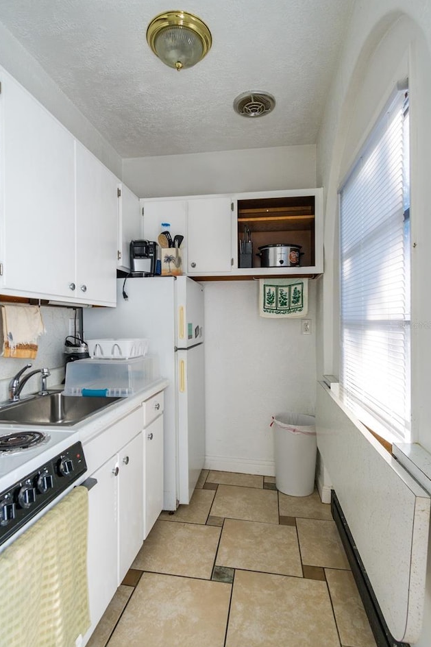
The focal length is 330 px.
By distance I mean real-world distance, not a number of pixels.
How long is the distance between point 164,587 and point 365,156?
2313 millimetres

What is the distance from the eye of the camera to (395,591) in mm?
926

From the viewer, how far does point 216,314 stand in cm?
292

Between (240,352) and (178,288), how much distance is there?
934mm

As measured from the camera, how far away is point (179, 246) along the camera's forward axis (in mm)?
2479

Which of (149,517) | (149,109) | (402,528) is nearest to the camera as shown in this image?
(402,528)

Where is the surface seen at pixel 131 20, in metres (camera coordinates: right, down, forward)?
(-0.40, -1.45, 1.60)

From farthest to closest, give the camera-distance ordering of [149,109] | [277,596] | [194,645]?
[149,109] > [277,596] > [194,645]

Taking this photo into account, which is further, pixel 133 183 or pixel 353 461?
pixel 133 183

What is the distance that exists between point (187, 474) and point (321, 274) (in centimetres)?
170

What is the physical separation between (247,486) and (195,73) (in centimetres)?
287

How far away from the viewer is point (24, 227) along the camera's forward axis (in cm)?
135

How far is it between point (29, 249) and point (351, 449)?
160cm

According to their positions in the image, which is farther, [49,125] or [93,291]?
[93,291]

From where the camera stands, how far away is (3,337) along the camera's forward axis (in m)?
1.62

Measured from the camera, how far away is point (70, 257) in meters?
1.68

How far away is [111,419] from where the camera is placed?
1440mm

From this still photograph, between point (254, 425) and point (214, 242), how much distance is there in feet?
5.17

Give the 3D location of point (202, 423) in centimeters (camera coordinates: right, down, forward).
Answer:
(-11, 84, 280)

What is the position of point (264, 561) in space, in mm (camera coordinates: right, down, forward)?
(269, 1316, 1840)

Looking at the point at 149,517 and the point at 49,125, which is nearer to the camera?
the point at 49,125

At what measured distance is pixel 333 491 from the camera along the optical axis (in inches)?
92.1

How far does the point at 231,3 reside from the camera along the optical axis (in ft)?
4.98
